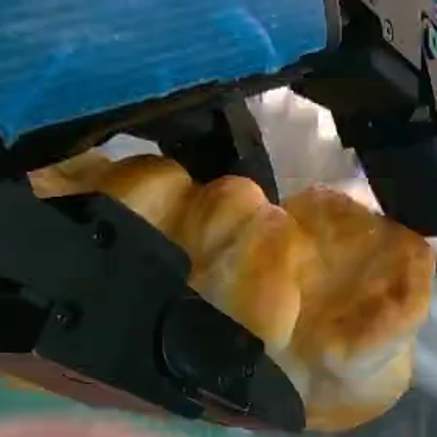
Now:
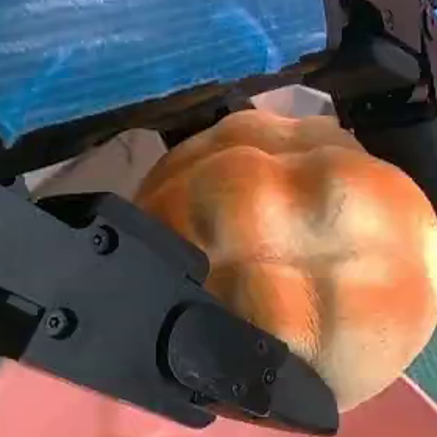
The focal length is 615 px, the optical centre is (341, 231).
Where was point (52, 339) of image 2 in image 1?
on the gripper
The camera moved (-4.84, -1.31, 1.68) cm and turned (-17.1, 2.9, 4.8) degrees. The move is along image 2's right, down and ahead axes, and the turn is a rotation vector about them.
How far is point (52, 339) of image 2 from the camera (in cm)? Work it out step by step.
In image 1: it moves with the camera, so can't triangulate
Estimated depth ≈ 7.6 cm
